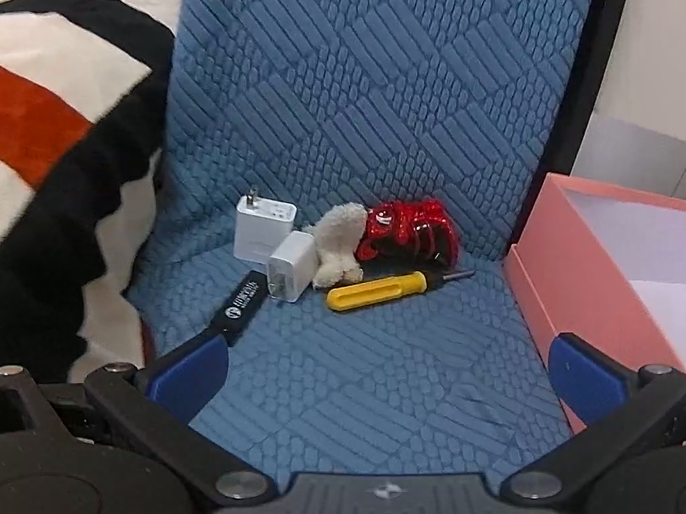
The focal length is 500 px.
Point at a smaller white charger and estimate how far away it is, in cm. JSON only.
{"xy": [292, 275], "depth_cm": 39.6}
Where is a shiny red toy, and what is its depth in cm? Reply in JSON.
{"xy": [408, 233], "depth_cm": 45.1}
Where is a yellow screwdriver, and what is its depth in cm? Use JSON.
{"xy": [385, 289], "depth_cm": 43.3}
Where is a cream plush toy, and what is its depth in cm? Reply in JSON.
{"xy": [338, 246], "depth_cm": 42.4}
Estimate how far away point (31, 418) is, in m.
0.07
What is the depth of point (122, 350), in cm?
29.5
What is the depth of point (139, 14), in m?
0.44
